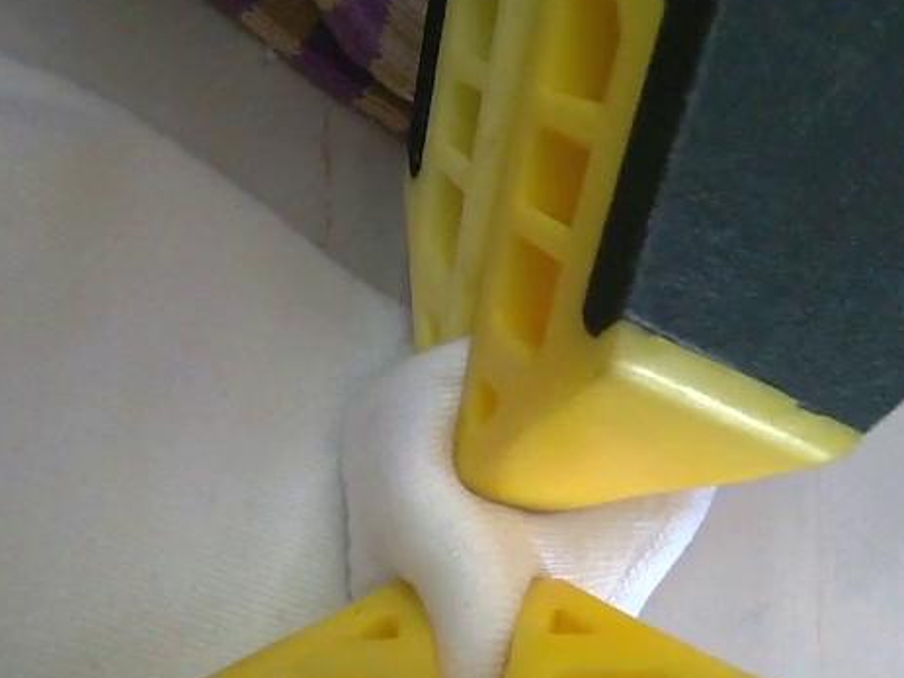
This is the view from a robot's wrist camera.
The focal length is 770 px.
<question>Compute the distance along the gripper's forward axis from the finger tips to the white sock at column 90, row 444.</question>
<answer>0.008 meters</answer>
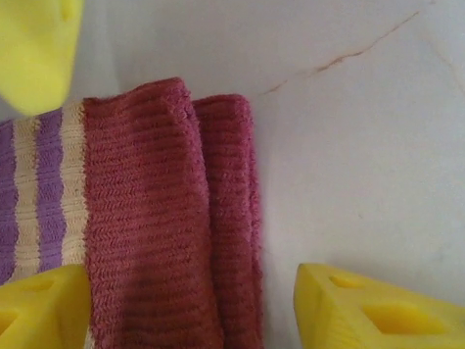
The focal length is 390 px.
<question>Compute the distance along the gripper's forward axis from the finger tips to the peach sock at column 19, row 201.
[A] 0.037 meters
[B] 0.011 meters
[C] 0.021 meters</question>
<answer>A</answer>
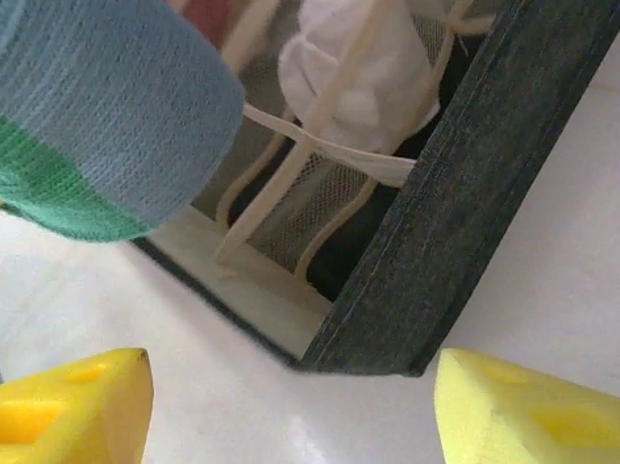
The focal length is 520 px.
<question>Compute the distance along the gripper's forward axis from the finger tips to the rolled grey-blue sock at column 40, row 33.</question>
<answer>0.017 meters</answer>
